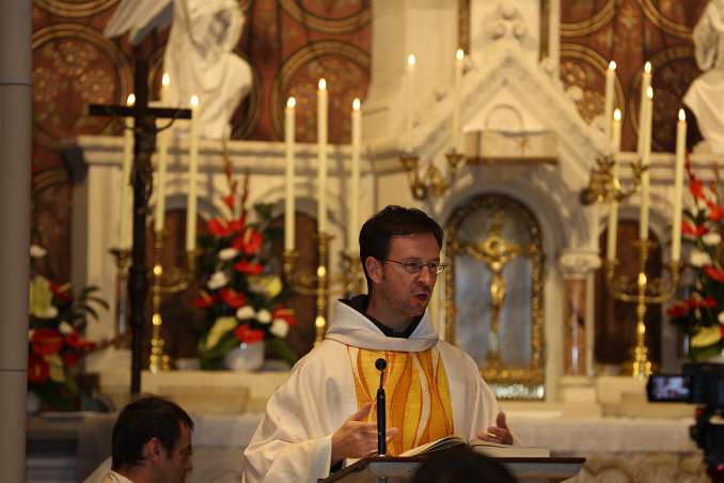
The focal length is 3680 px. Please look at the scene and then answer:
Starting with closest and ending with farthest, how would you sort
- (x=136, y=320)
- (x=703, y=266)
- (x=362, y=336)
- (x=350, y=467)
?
(x=350, y=467) → (x=362, y=336) → (x=136, y=320) → (x=703, y=266)

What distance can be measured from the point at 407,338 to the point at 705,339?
7.18 m

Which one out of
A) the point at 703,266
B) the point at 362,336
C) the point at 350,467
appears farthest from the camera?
the point at 703,266

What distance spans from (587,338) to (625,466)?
3220 mm

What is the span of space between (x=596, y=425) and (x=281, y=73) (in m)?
5.47

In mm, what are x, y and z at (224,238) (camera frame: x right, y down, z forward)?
(-659, -13, 17672)

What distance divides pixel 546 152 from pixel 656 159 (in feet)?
5.37

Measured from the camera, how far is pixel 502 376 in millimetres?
18516

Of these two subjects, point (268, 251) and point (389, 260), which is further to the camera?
point (268, 251)

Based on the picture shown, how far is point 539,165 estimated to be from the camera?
18.2 metres

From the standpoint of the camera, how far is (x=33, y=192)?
19781mm

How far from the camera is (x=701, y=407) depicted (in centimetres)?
1205

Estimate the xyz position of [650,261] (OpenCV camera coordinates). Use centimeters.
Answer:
(155, 11, 1980)

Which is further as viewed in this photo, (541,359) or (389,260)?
(541,359)

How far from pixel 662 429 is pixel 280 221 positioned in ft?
13.1

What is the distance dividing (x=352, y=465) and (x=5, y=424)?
1.71 meters

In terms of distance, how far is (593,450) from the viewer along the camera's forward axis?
50.8 ft

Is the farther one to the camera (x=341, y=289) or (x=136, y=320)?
(x=341, y=289)

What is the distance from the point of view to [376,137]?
19.0 meters

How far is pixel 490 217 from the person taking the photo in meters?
18.6

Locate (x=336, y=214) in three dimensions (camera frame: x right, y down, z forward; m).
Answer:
(-0.13, -0.14, 19.09)

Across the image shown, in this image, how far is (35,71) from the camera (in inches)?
785

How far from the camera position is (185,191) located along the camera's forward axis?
18.6 m
